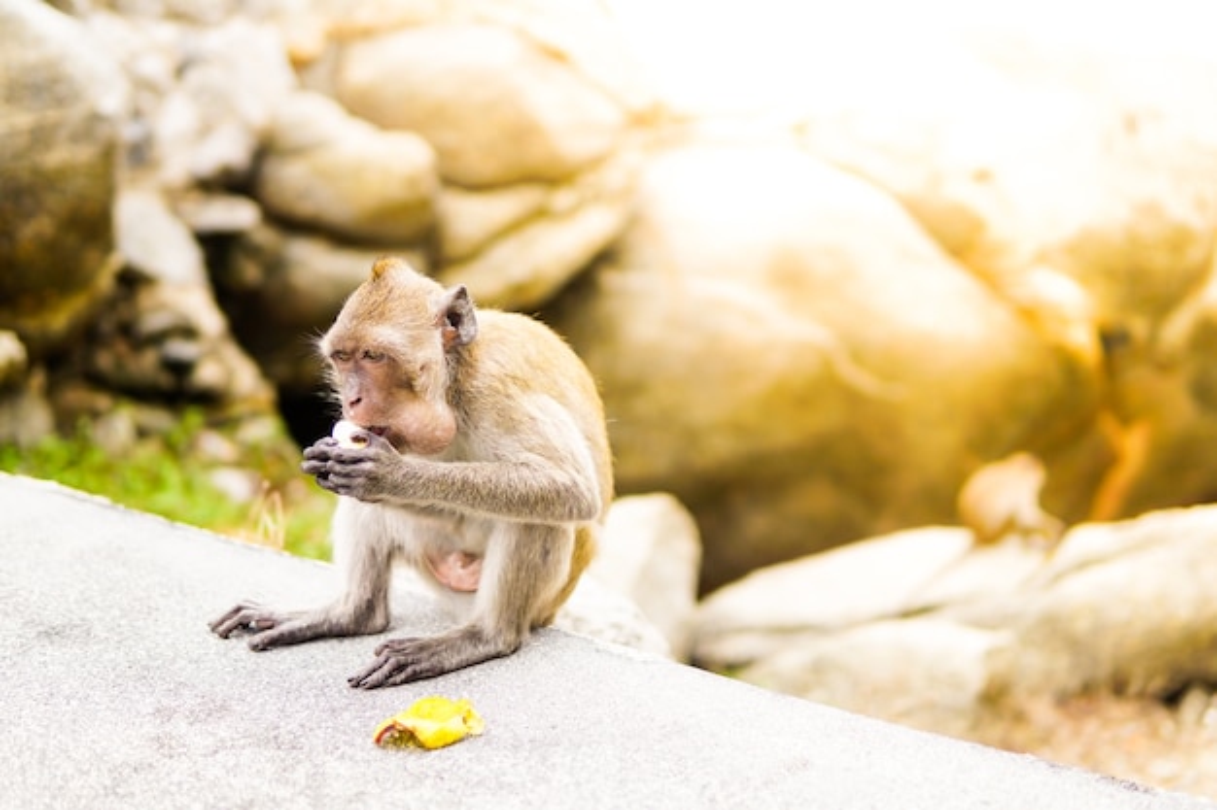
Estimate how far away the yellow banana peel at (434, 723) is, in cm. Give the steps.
Opposite edges: (376, 728), (483, 728)
Actual span ≈ 28.7 cm
Span in the image = 483 - 376 = 107 px
Focal length ≈ 1170 px
Depth = focal length × actual span / span in the image = 1170 × 28.7 / 107 = 313.8 cm
